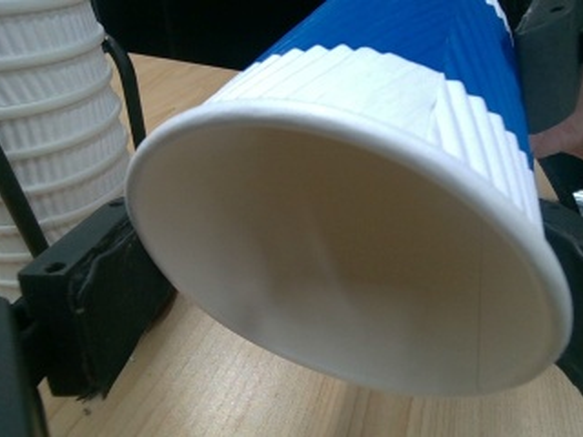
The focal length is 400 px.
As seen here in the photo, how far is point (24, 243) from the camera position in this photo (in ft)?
0.509

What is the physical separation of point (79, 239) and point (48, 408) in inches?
5.40

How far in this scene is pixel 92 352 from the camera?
7.1 cm

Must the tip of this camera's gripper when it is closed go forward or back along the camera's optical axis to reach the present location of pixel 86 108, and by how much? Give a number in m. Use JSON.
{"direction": "forward", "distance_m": 0.038}

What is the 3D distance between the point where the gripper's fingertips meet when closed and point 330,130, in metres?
0.066

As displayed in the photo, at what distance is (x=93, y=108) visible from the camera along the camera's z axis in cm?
15.3

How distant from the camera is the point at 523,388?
7.14 inches

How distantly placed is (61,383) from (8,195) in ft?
0.300

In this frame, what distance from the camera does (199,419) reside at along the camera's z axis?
0.168m

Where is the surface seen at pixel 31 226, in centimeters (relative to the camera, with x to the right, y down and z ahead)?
(-9.4, 0.3, 14.5)

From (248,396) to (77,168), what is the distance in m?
0.119

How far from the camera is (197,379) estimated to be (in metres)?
0.182

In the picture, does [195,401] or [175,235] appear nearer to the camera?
[175,235]

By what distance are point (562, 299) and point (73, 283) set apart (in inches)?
2.97

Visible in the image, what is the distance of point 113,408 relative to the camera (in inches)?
6.71

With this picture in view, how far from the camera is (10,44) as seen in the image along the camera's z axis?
12.2 cm

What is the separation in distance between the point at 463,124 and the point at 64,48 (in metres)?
0.136

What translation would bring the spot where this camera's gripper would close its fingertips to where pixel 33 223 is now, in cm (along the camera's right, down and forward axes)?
(-10.7, 0.0, 3.4)

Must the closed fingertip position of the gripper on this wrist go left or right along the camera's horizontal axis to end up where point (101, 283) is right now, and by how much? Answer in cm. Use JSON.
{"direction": "left", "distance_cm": 4.8}

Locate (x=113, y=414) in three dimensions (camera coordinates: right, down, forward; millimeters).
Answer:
(-75, 83, 168)

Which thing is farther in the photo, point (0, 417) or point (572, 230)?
point (572, 230)

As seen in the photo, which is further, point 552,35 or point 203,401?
point 203,401

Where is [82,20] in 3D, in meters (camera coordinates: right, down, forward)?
(-0.073, -0.070, 0.141)

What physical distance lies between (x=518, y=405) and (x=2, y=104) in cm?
23.4

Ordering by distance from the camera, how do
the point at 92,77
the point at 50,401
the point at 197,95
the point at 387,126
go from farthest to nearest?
the point at 197,95 > the point at 50,401 > the point at 92,77 > the point at 387,126

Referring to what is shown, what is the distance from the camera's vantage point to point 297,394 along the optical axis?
0.177m

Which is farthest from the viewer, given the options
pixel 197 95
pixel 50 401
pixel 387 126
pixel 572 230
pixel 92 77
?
pixel 197 95
